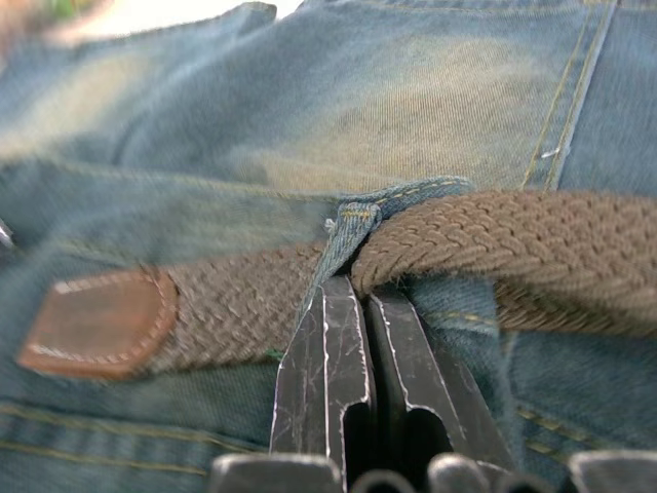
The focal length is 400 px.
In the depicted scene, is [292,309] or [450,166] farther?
[450,166]

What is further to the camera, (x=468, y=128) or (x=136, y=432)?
(x=468, y=128)

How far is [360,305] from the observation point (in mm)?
78

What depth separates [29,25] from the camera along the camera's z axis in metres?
0.378

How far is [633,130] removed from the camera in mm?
132

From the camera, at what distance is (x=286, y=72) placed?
210 mm

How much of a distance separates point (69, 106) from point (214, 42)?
4.10 inches

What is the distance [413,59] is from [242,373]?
0.168 meters

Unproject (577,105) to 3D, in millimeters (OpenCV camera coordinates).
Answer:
(93, -53, 148)

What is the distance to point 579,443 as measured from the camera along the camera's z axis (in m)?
0.086

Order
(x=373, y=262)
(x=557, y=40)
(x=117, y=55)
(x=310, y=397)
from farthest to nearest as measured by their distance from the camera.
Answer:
(x=117, y=55) > (x=557, y=40) > (x=373, y=262) > (x=310, y=397)

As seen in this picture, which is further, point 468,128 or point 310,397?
point 468,128

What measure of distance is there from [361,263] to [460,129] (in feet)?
0.322

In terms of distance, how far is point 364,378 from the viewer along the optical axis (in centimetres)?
6.1

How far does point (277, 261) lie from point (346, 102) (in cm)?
9.9

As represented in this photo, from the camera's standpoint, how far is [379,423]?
0.062 metres

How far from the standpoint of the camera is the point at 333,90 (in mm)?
196

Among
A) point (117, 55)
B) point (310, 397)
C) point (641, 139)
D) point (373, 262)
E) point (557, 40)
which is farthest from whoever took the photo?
point (117, 55)

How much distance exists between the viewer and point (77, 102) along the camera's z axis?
26.0 cm

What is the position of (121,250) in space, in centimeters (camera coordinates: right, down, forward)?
(-7.3, 0.1, 14.1)

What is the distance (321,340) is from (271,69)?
183mm

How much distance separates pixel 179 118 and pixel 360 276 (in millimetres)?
151

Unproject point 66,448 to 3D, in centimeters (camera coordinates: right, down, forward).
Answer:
(-6.9, 5.3, 10.6)
